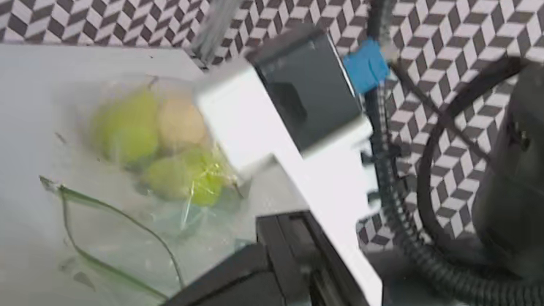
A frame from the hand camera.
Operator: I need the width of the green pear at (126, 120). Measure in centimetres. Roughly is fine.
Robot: Approx. 8 centimetres
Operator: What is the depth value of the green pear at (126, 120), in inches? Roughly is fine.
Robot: Approx. 23 inches
